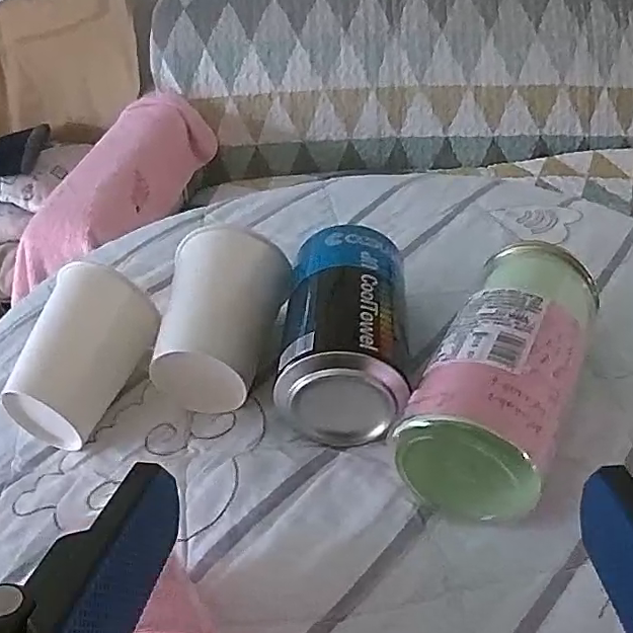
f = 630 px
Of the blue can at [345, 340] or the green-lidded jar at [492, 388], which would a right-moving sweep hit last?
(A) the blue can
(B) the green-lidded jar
(B)
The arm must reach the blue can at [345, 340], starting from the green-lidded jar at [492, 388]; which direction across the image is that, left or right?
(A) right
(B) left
(B)
